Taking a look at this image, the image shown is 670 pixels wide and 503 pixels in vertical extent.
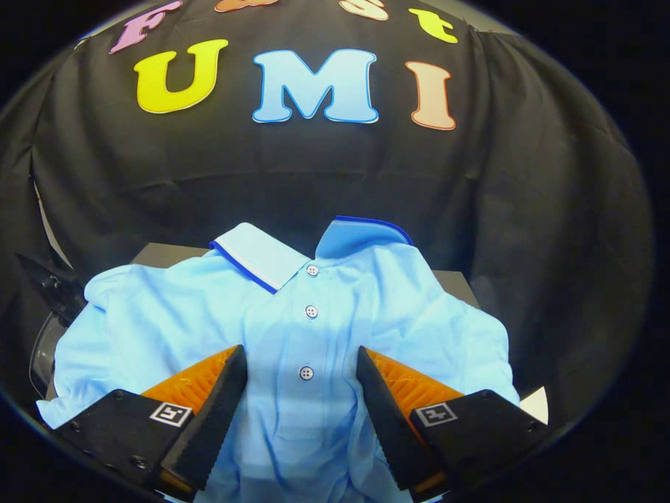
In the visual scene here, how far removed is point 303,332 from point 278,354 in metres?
0.025

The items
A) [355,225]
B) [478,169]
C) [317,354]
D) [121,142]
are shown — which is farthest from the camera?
[478,169]

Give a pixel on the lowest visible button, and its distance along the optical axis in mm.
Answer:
[306, 373], 128 mm

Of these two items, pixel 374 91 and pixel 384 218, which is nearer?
pixel 374 91

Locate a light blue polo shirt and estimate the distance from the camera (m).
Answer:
[286, 340], 0.145 m

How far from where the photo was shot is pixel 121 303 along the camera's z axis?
0.135 meters

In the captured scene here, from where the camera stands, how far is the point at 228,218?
699 millimetres

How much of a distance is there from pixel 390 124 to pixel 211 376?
2.488ft

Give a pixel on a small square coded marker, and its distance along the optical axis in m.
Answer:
(172,413), 0.052 m

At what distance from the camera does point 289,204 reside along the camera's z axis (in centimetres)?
71.6

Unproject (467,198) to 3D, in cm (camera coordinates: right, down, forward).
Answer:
(48.6, -22.3, 76.1)

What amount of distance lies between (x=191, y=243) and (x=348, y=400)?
768mm

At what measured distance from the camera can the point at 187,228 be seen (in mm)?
674

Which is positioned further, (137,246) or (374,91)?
(137,246)

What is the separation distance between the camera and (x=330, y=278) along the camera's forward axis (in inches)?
7.71

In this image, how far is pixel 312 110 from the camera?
0.571 meters

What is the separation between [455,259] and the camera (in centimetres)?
85.4

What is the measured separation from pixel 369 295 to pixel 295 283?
6.0 cm

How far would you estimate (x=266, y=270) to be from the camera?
19.8 cm

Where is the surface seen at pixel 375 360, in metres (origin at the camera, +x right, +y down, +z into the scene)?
(0.025, 0.072, 0.125)
